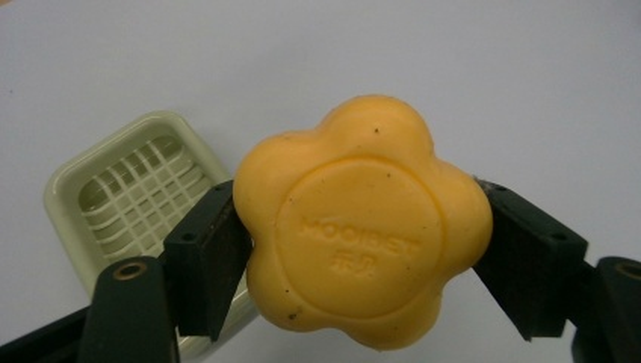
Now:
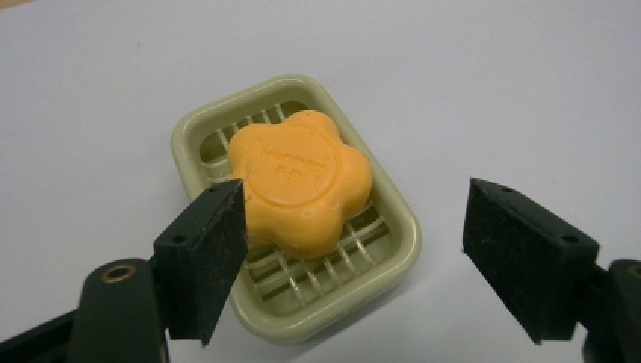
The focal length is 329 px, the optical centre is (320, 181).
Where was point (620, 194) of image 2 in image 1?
[469, 168]
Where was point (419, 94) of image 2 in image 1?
[291, 101]
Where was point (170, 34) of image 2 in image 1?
[42, 74]
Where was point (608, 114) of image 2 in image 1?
[461, 92]
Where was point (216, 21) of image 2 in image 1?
[89, 54]
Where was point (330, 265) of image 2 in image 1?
hidden
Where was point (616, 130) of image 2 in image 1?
[467, 108]
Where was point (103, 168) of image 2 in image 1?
out of view
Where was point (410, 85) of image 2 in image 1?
[282, 93]
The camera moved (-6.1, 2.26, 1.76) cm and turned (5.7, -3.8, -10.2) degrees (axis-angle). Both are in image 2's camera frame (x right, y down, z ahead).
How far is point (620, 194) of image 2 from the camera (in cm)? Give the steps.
Match in image 1: (469, 168)
Lens distortion: small
Without the rotation = (469, 168) rotated by (-5.7, 3.8, 10.2) degrees = (494, 230)
Parallax in x = 494 - 620 = -126 px
Pixels from centre = 494 - 320 = 174 px
Depth = (focal length * move right - pixels from centre * move ahead) / parallax = (329 * (-6.1) - 174 * 1.76) / (-126) = (-2006.9 - 306.24) / (-126) = -2313.14 / (-126) = 18.4 cm
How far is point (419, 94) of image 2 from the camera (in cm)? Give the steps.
Match in image 1: (291, 101)
Lens distortion: small
Without the rotation = (291, 101) rotated by (-5.7, 3.8, 10.2) degrees = (325, 133)
Parallax in x = 325 - 419 = -94 px
Pixels from centre = 325 - 320 = 5 px
Depth = (focal length * move right - pixels from centre * move ahead) / parallax = (329 * (-6.1) - 5 * 1.76) / (-94) = (-2006.9 - 8.8) / (-94) = -2015.7 / (-94) = 21.4 cm
